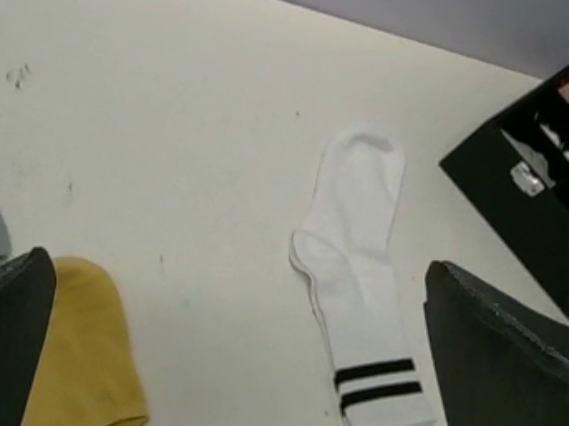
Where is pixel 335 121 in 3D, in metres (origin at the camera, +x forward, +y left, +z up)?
(0.617, -0.048, 0.087)

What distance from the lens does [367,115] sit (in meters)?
0.640

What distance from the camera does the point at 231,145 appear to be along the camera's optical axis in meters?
0.553

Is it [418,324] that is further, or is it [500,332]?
[418,324]

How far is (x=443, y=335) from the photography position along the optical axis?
0.137 meters

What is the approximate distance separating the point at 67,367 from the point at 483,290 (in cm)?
34.3

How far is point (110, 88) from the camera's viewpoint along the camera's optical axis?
52.8 centimetres

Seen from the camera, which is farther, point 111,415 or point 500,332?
point 111,415

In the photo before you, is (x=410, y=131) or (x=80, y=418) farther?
(x=410, y=131)

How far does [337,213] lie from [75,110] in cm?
23.4

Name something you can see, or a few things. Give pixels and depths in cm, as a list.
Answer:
- mustard-yellow sock (85,390): 40.4 cm
- white sock (364,282): 54.5 cm

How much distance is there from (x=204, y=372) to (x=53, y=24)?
313mm

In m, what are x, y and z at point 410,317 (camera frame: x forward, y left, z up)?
(0.550, -0.105, -0.087)

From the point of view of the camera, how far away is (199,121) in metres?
0.550

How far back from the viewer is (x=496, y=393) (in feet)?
0.350

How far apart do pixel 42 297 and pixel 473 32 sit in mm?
679

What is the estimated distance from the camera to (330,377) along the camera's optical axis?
494mm

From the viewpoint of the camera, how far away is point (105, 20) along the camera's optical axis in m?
0.557
